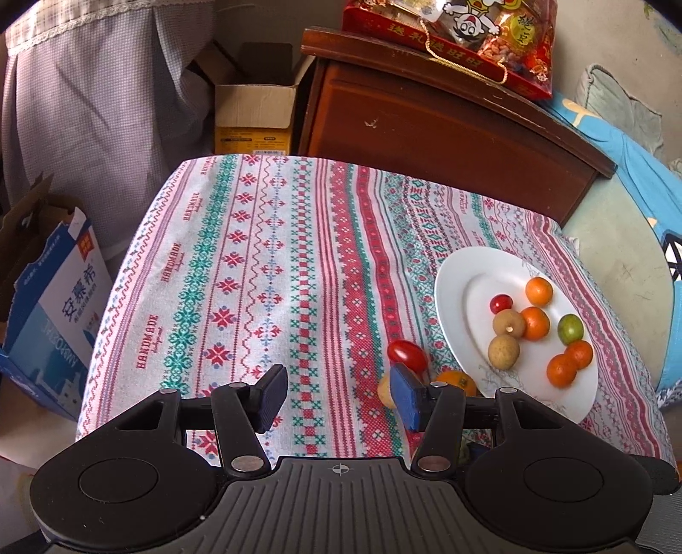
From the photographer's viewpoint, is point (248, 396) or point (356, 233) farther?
point (356, 233)

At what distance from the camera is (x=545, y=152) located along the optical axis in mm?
343

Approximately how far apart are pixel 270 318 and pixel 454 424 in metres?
0.161

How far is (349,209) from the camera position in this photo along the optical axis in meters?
0.321

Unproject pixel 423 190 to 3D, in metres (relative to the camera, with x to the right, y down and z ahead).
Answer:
(0.099, -0.127, 0.365)

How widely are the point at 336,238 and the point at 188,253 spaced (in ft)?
0.430

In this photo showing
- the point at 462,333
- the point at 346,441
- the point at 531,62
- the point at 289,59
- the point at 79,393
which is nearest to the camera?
the point at 346,441

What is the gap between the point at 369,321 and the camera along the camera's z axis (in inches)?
9.36

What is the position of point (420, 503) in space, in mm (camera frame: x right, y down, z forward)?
(14, 38, 47)

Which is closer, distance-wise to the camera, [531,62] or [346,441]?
[346,441]

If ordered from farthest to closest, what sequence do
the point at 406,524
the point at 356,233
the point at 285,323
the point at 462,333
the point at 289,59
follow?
the point at 289,59 → the point at 356,233 → the point at 462,333 → the point at 285,323 → the point at 406,524

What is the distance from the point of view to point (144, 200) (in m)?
0.406

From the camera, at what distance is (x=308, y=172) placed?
1.070ft

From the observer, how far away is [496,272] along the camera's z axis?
1.008 ft

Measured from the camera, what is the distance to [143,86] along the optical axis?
0.925 ft

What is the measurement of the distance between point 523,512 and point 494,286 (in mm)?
286

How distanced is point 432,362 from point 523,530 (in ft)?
0.644

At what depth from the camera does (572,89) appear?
52.5 cm

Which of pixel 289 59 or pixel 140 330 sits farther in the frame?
pixel 289 59

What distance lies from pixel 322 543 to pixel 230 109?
0.511 metres

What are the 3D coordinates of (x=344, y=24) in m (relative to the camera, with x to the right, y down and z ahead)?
(0.004, -0.465, 0.403)

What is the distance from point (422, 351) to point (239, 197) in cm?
22.4

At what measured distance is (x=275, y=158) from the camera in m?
0.320
